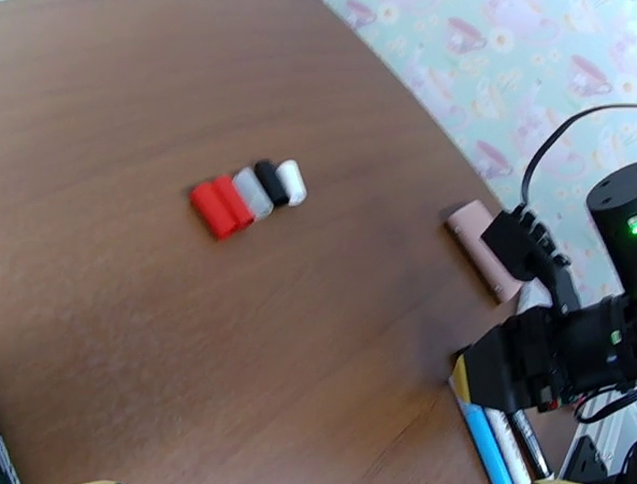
**How far apart are the spot at pixel x=200, y=410 and the spot at pixel x=487, y=288 in real space, point to point?**
12.3 inches

**What's the z-distance of the spot at pixel x=367, y=160 from the camera?**
17.3 inches

**Determine whether the spot at pixel x=378, y=187 is positioned at a distance of less than 9 inches from the camera. True or false?**
False

**So how far away from us is the spot at pixel x=200, y=410 in this picture?**
9.2 inches

**Determine whether the spot at pixel x=514, y=354 is positioned farther from the camera than the spot at pixel x=424, y=96. True or false?**
False

